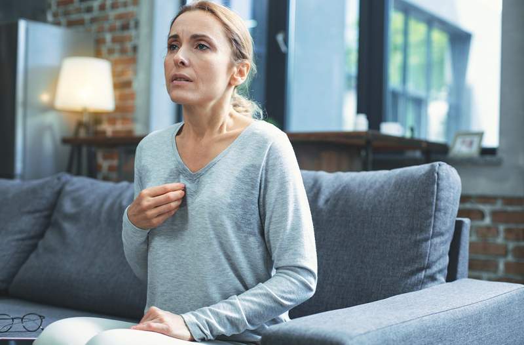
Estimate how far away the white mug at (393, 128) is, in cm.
358.6
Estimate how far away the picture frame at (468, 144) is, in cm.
354.5
